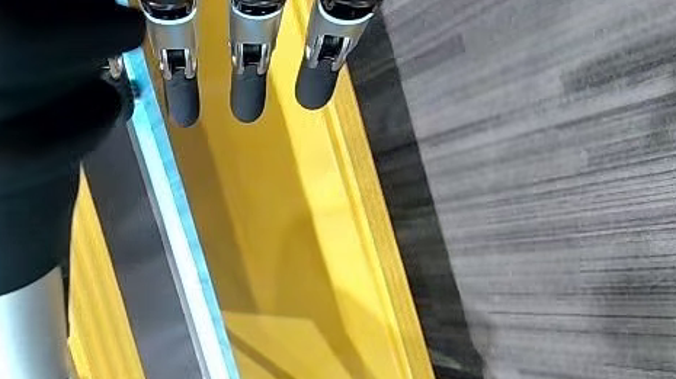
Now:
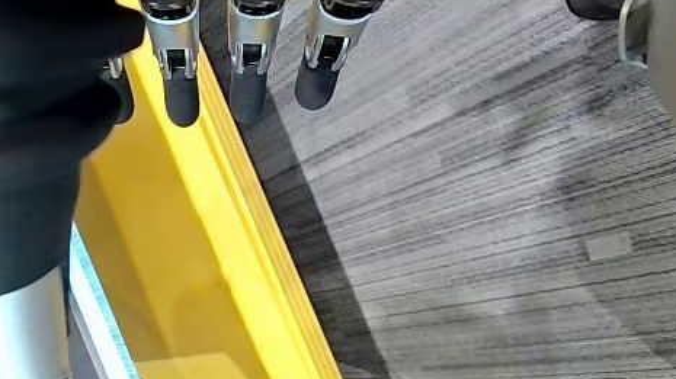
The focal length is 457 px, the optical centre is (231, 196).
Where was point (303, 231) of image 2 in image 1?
[409, 212]
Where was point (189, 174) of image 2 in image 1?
[302, 144]
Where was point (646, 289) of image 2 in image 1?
out of view
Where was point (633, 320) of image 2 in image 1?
out of view
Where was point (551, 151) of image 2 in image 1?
out of view
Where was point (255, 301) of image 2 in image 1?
[353, 277]
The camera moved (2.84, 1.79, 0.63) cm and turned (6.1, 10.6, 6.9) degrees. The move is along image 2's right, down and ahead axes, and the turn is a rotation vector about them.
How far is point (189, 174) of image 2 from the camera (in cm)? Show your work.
In image 1: (302, 144)
Lens distortion: small
Without the rotation = (302, 144) rotated by (-6.1, -10.6, -6.9) degrees = (213, 190)
Disparity in x = 213 - 189 = 24 px
Pixels from centre = 213 - 231 = -18 px
Depth = (focal length * move right - pixels from centre * move ahead) / disparity = (457 * 2.84 - (-18) * 0.63) / 24 = (1297.88 - (-11.34)) / 24 = 1309.22 / 24 = 54.6 cm
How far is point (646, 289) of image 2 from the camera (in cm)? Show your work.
In image 1: out of view, so can't triangulate
Depth: about 47.3 cm
